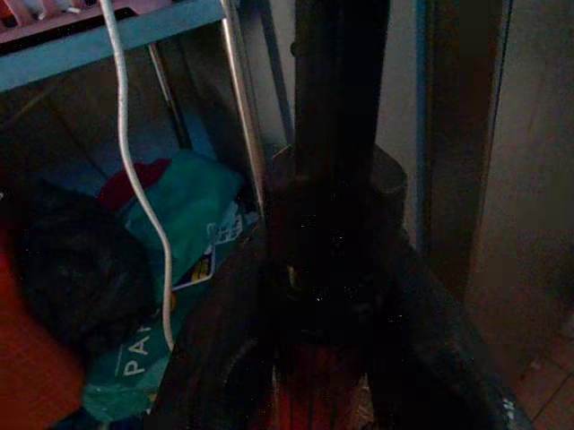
Input: What is the depth value of the spot at x=330, y=381, in cm?
Output: 7.5
Input: How far do you reckon the spot at x=351, y=381 is from the spot at x=68, y=298, in cm?
Output: 39.9
Input: So how far away from us is the spot at x=53, y=265 in this picture, in cm?
Output: 38.1
Input: Of the spot at x=351, y=381 and the spot at x=68, y=298, which lies nearer to the camera?
Output: spot at x=351, y=381
Input: Where along the depth axis is the spot at x=526, y=100, counting from the camera, in cm?
Output: 28.1
Input: Give the depth of the spot at x=547, y=41 relative to the camera. In cm, please.
Output: 26.0
